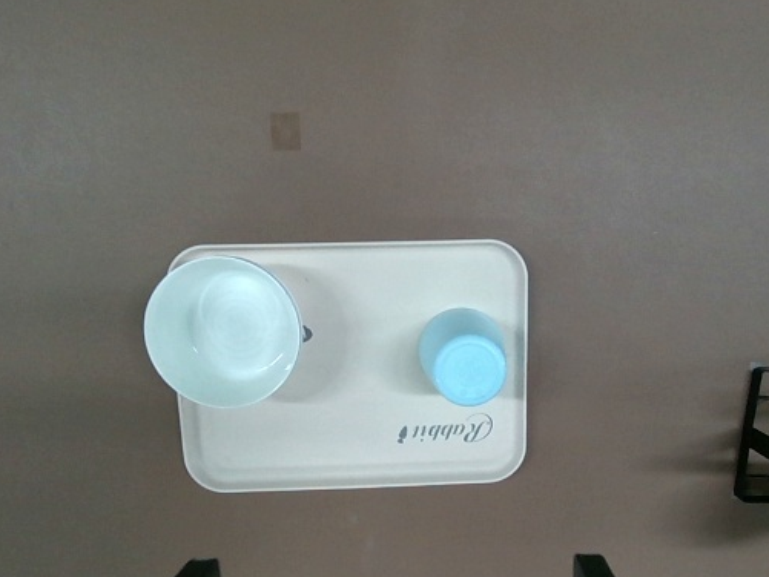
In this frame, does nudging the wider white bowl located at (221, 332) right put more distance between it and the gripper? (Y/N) N
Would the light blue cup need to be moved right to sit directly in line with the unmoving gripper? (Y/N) N
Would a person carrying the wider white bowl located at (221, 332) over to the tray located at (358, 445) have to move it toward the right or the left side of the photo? Right
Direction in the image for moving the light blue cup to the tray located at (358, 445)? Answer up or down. Down
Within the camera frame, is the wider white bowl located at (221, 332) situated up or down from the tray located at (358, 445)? Up
